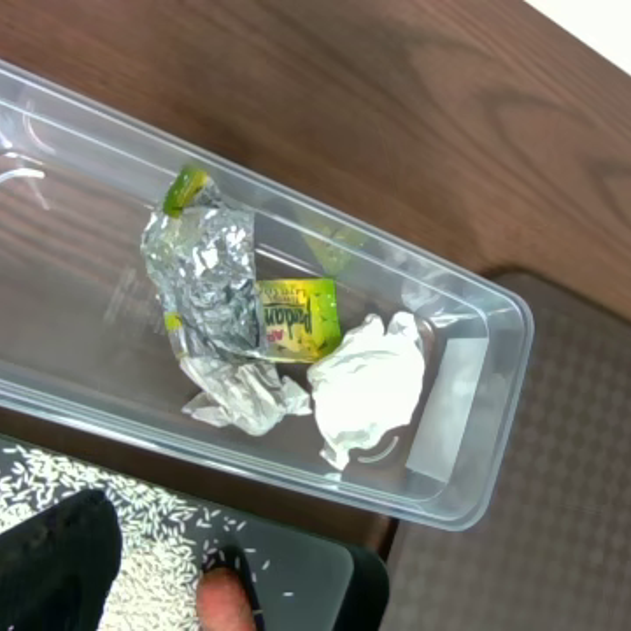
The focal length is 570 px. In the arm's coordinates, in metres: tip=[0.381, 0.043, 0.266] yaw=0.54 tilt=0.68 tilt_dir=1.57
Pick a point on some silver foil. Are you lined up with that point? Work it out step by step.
Silver foil: pixel (197, 246)
Spot straight below the gripper: (209, 421)
Error right in the image: about -0.015 m
Error up in the image: about 0.087 m
Image right, in the arm's axes = (cos(yaw), sin(yaw)) = (cos(0.54), sin(0.54)) = (0.858, 0.514)
Image up, in the arm's axes = (-sin(yaw), cos(yaw)) = (-0.514, 0.858)
Move = error right * image right + error up * image up = -0.015 * (0.858, 0.514) + 0.087 * (-0.514, 0.858) = (-0.058, 0.067) m
New position = tip + move = (0.381, 0.043) + (-0.058, 0.067) = (0.323, 0.110) m
Distance to move = sqrt((-0.058)^2 + 0.067^2) = 0.089 m
Lined up (within 0.02 m)? 0.089 >= 0.02, so no
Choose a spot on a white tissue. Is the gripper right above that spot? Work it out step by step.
White tissue: pixel (365, 379)
Spot straight below the gripper: (209, 421)
Error right in the image: about 0.091 m
Error up in the image: about 0.025 m
Image right, in the arm's axes = (cos(yaw), sin(yaw)) = (cos(0.54), sin(0.54)) = (0.858, 0.514)
Image up, in the arm's axes = (-sin(yaw), cos(yaw)) = (-0.514, 0.858)
Move = error right * image right + error up * image up = 0.091 * (0.858, 0.514) + 0.025 * (-0.514, 0.858) = (0.065, 0.068) m
New position = tip + move = (0.381, 0.043) + (0.065, 0.068) = (0.446, 0.111) m
Distance to move = sqrt(0.065^2 + 0.068^2) = 0.094 m
Lined up (within 0.02 m)? 0.094 >= 0.02, so no
